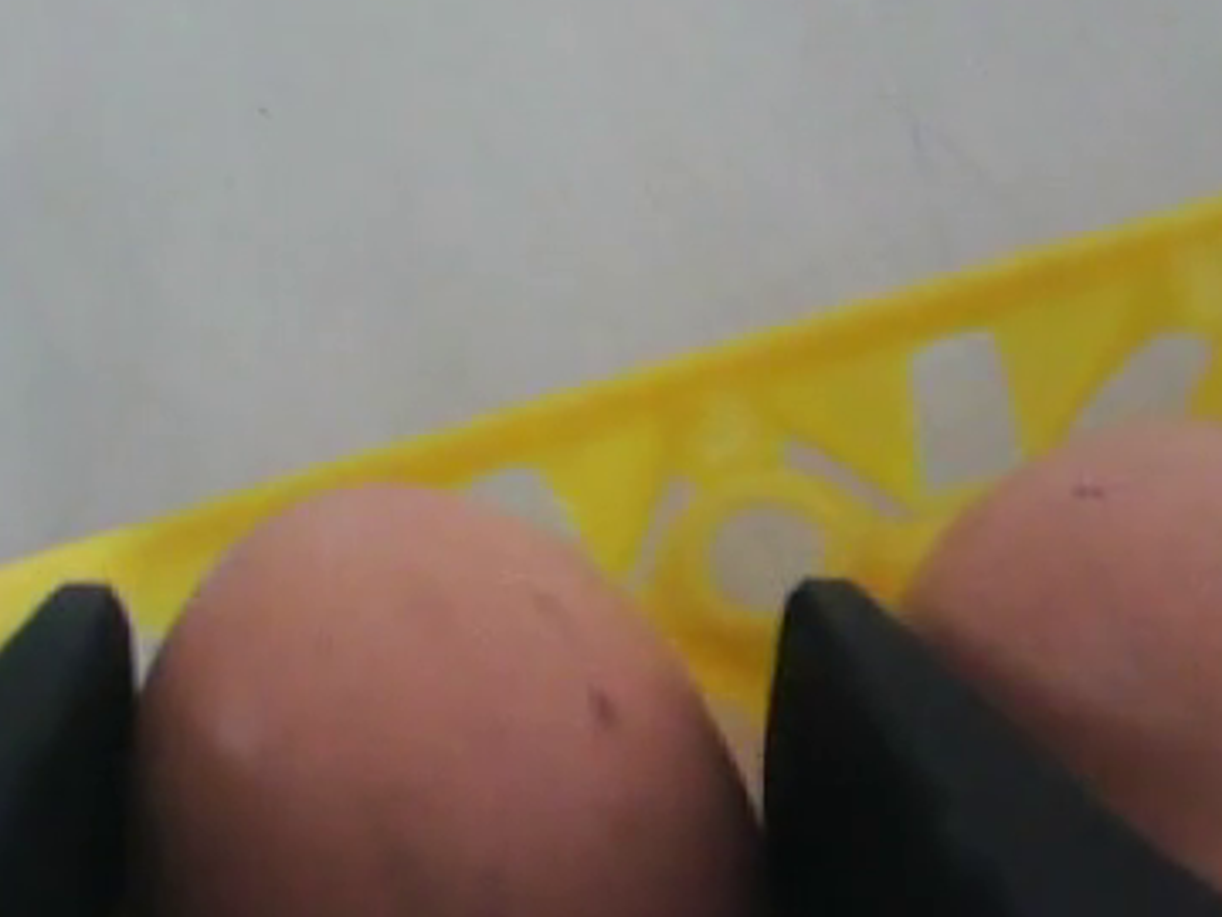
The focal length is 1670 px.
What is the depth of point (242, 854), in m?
0.095
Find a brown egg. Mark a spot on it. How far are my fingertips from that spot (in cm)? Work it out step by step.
Where the fingertips would meet: pixel (459, 698), depth: about 12.0 cm
Brown egg: pixel (453, 877), depth: about 9.1 cm
Forward = object depth - fingertip depth = 9.1 - 12.0 = -2.9 cm
Right of the fingertips: about 0.0 cm
Down from the fingertips: about 0.2 cm
Total distance = sqrt(forward^2 + right^2 + down^2) = sqrt((-2.9)^2 + 0.0^2 + 0.2^2) = 2.9 cm
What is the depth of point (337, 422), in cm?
21.2
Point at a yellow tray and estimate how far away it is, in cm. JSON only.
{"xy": [816, 426], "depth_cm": 19.0}
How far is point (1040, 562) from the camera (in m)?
0.114
